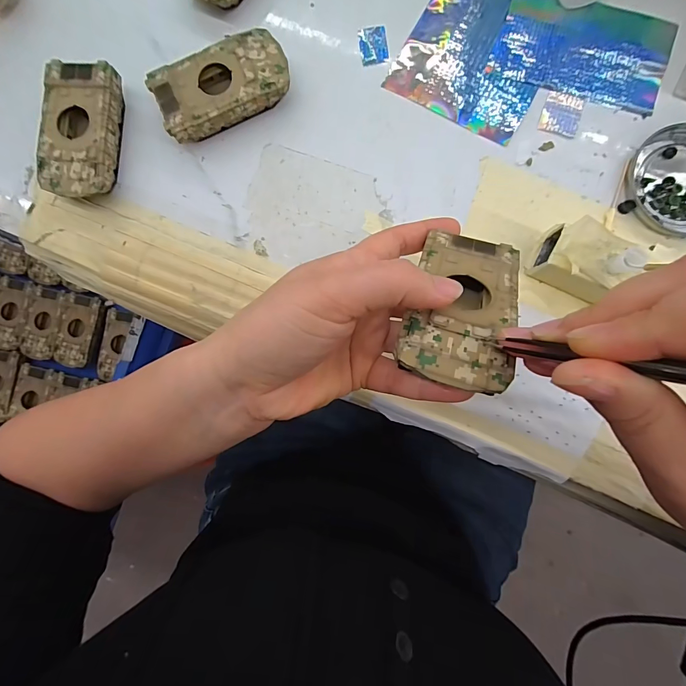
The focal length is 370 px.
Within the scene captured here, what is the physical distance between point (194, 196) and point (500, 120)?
24.0 centimetres

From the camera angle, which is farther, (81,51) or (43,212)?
(81,51)

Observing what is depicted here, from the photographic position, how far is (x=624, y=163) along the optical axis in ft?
0.874

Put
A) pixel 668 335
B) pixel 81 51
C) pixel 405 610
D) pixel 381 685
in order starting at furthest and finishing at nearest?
1. pixel 81 51
2. pixel 405 610
3. pixel 381 685
4. pixel 668 335

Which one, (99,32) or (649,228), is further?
(99,32)

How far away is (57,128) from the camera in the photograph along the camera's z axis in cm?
27.0

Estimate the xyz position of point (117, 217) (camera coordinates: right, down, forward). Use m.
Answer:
(-0.175, -0.097, 0.284)

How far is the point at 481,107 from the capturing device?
276 mm

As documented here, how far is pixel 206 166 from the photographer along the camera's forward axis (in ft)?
0.938

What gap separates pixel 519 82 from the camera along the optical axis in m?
0.276

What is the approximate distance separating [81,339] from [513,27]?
57.9 cm

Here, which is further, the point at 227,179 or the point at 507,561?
the point at 507,561

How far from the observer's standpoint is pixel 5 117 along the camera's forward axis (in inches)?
13.70

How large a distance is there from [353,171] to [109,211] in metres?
0.191

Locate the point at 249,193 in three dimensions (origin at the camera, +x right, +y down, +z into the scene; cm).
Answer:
(-7.2, -11.5, 28.3)

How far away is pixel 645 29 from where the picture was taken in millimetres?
275

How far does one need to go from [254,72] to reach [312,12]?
3.21 inches

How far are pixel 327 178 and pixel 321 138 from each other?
0.032 meters

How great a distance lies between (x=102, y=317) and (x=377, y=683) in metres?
0.511

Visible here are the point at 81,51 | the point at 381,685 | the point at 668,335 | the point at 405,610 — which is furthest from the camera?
the point at 81,51

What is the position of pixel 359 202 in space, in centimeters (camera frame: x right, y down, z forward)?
(1.3, -10.7, 27.8)

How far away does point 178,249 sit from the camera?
0.906 feet

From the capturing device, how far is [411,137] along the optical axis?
278mm
